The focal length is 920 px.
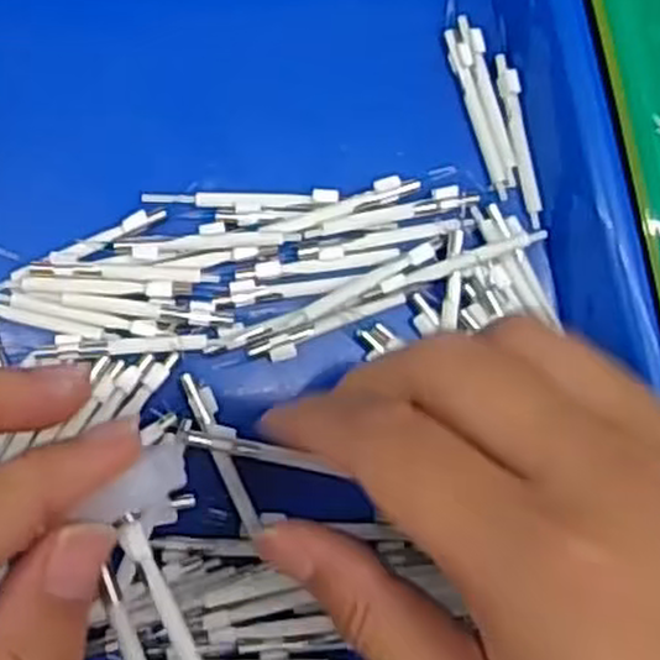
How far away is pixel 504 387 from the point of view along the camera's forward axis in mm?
227

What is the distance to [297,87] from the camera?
1.046 ft

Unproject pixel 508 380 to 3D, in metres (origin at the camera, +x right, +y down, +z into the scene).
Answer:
(0.042, 0.011, 0.229)

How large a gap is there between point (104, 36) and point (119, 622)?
199mm

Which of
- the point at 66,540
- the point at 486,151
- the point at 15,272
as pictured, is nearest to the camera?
the point at 66,540

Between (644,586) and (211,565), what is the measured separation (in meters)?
0.143

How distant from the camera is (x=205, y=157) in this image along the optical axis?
31.1 cm

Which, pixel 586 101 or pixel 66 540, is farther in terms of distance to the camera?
pixel 586 101

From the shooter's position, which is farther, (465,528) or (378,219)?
(378,219)

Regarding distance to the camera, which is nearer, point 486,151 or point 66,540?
point 66,540

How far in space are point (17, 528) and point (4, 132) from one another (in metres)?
0.162

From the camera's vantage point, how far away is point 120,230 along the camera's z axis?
294mm

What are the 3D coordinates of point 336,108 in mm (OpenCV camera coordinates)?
(2, -77, 318)

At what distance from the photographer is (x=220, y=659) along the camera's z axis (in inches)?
11.15

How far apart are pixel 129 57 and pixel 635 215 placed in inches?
6.89

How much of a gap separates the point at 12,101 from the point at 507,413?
193 mm

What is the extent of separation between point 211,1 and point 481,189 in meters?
0.115

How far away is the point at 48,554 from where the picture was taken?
193 millimetres

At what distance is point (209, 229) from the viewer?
0.976 ft

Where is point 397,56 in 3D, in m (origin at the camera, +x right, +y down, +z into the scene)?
(0.023, -0.095, 0.319)

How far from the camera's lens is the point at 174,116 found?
0.313m

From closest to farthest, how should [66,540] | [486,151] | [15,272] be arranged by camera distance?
[66,540], [15,272], [486,151]

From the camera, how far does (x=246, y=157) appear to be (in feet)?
1.025
